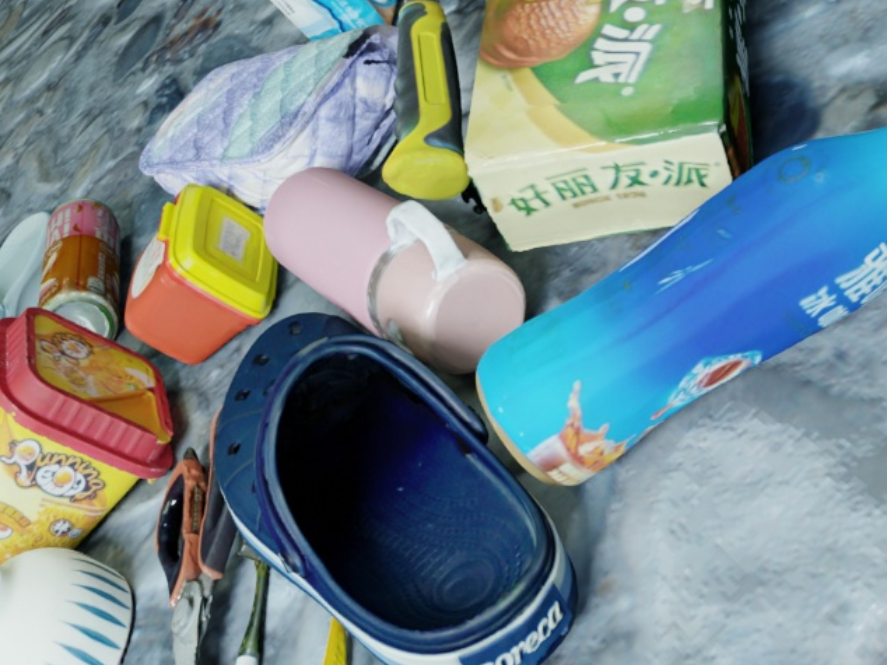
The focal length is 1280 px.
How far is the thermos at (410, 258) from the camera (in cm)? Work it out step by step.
Opposite edges: (277, 187), (499, 339)
Physical size parallel to the image plane ~ 13.7 cm
Size in pixels = sqrt((499 - 277)**2 + (339 - 187)**2) = 269 px
Distance from the camera = focal length * physical size / size in pixels = 1280 * 13.7 / 269 = 65.2 cm
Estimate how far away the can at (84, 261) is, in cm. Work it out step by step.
Opposite edges: (86, 198), (80, 325)
Physical size parallel to the image plane ~ 9.5 cm
Size in pixels = sqrt((86 - 80)**2 + (325 - 198)**2) = 127 px
Distance from the camera = focal length * physical size / size in pixels = 1280 * 9.5 / 127 = 95.7 cm
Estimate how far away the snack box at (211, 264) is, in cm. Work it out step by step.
Opposite edges: (244, 204), (168, 356)
Physical size parallel to the image plane ~ 10.6 cm
Size in pixels = sqrt((244 - 168)**2 + (356 - 204)**2) = 170 px
Distance from the camera = focal length * physical size / size in pixels = 1280 * 10.6 / 170 = 79.8 cm
